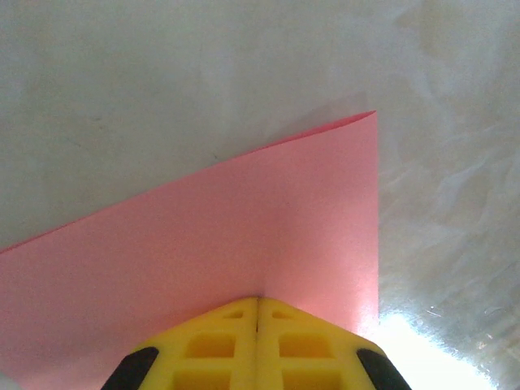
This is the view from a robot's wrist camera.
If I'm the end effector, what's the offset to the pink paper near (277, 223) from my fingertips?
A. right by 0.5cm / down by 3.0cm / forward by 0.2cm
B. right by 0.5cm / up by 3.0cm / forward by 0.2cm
B. right by 0.5cm / up by 3.0cm / forward by 0.2cm
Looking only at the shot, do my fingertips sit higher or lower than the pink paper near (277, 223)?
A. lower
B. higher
A. lower
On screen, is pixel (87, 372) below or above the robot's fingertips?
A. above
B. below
B. below
